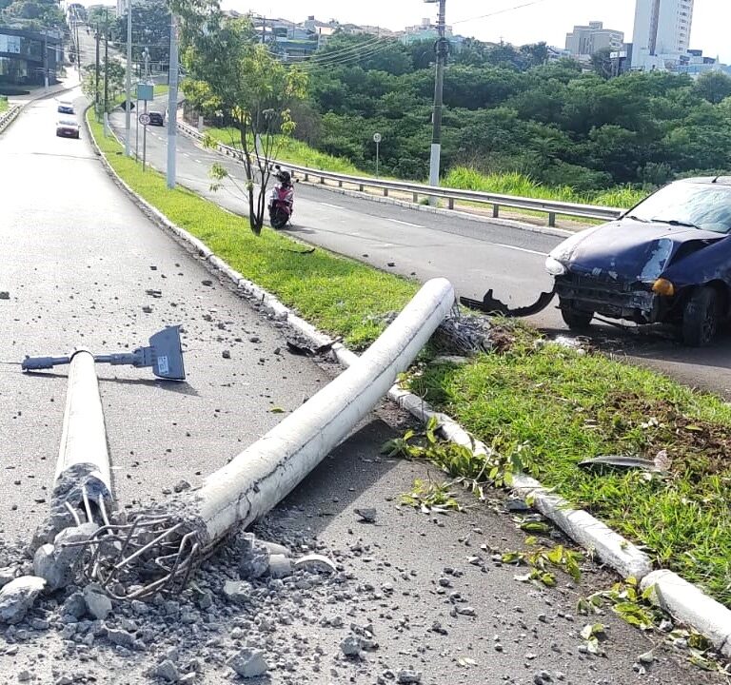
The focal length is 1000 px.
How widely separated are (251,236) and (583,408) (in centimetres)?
1150

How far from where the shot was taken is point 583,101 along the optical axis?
225 ft

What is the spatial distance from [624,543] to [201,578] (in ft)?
6.38

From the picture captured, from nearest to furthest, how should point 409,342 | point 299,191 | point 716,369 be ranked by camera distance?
point 409,342
point 716,369
point 299,191

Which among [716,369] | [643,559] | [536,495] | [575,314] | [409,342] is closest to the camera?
[643,559]

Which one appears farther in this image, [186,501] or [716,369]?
[716,369]

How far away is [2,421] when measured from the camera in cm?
623

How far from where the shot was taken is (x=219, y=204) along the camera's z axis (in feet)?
97.9

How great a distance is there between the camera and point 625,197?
29.6 meters

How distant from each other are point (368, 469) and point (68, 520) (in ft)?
6.99

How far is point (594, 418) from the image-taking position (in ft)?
20.8

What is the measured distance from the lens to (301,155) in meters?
64.4

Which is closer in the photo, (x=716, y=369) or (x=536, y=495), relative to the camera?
(x=536, y=495)

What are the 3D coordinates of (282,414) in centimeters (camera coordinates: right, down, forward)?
(-58, 50, 691)

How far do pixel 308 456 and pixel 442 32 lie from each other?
3366 cm

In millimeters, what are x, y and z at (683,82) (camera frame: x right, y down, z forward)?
(24063, -19675, 75625)

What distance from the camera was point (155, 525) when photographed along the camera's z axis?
4074mm

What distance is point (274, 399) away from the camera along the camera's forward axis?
7.34 m

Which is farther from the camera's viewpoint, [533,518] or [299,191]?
[299,191]

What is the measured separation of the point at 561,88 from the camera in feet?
243

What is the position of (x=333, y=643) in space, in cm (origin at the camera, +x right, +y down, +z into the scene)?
(-12, 111, 369)

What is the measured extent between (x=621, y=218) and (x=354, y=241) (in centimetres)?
978

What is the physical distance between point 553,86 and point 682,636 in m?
75.2
